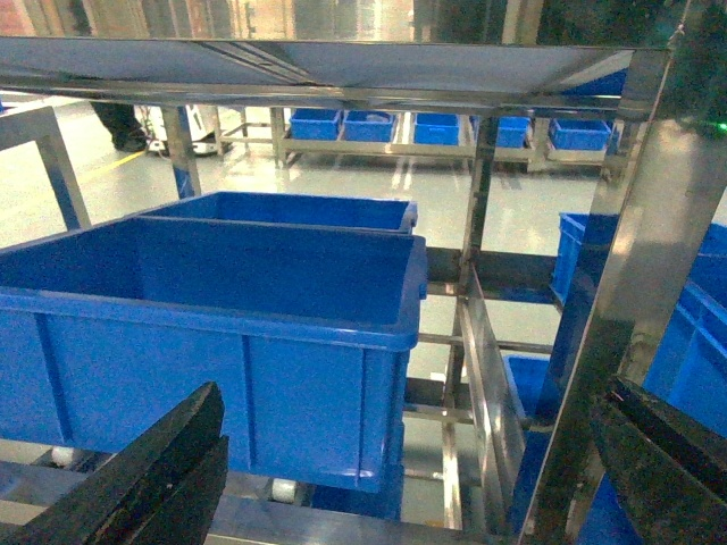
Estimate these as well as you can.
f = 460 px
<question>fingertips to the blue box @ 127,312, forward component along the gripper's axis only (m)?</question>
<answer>about 0.232 meters</answer>
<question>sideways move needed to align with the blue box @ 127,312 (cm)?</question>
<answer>left by 20.6 centimeters</answer>
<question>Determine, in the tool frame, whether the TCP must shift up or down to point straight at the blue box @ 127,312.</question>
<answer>down</answer>
